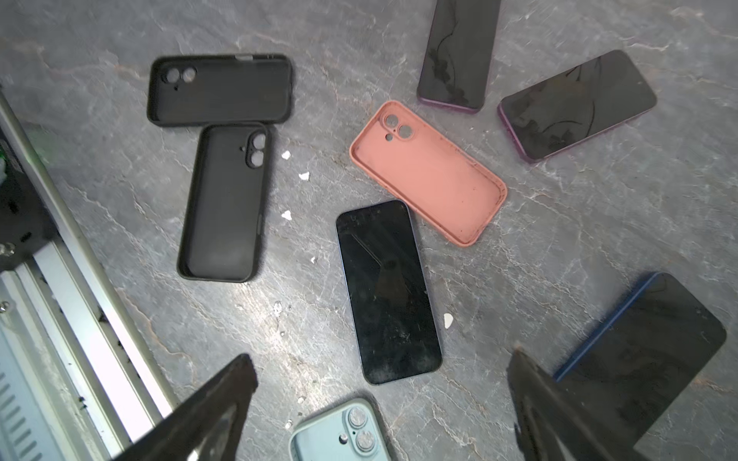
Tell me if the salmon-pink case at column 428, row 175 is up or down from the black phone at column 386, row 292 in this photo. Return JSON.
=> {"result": "up"}
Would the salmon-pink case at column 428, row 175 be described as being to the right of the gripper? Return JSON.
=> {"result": true}
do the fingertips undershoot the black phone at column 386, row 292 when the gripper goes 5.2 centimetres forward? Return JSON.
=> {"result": true}
